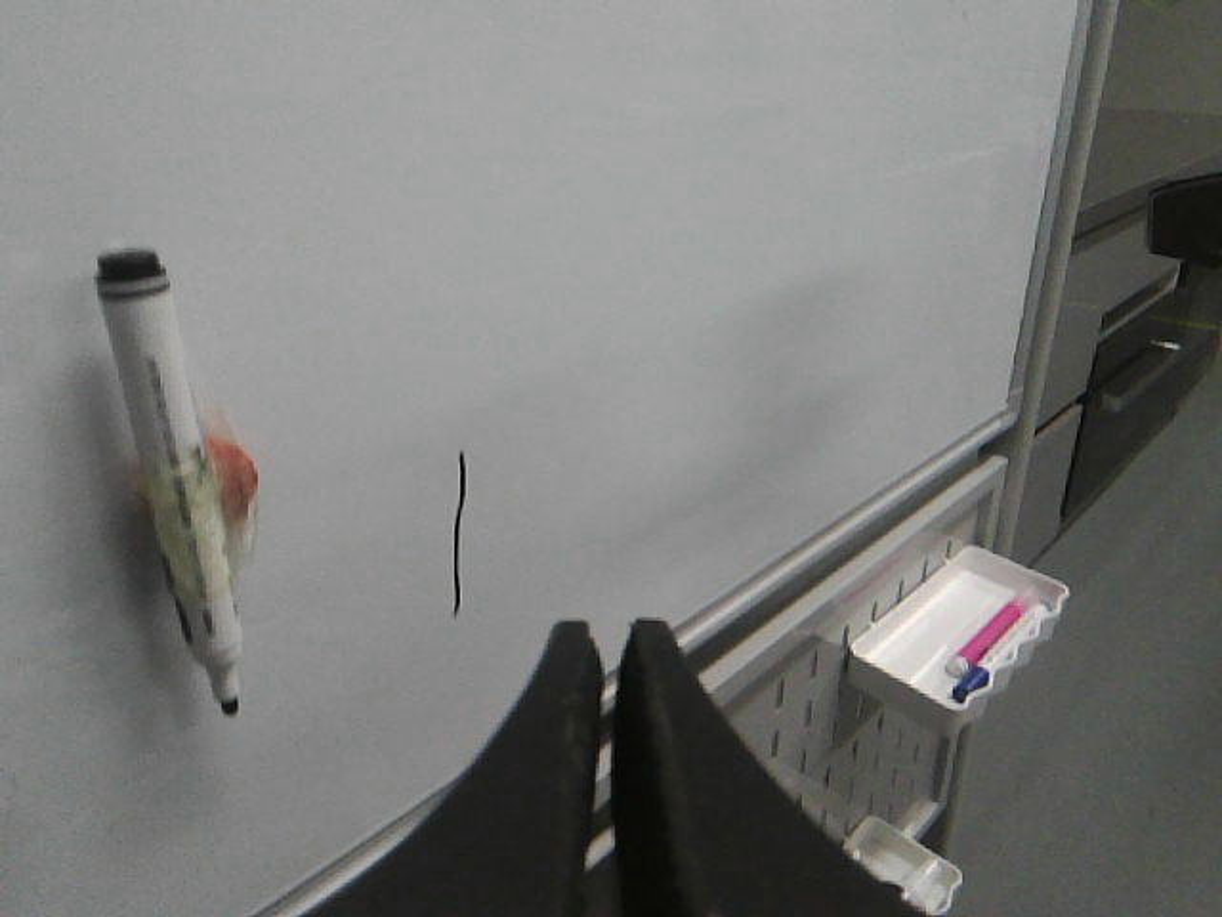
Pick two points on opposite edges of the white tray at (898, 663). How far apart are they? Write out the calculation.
Real span ~ 9.3 cm
Edges: (913, 595), (1009, 678)
Span in the image = sqrt((1009 - 913)**2 + (678 - 595)**2) = 127 px
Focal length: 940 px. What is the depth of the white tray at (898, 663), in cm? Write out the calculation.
Depth = focal length * real span / span in the image = 940 * 9.3 / 127 = 68.8 cm
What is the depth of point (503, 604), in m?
0.351
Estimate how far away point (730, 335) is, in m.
0.422
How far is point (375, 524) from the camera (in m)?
0.296
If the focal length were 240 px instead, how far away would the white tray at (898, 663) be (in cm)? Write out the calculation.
Depth = focal length * real span / span in the image = 240 * 9.3 / 127 = 17.6 cm
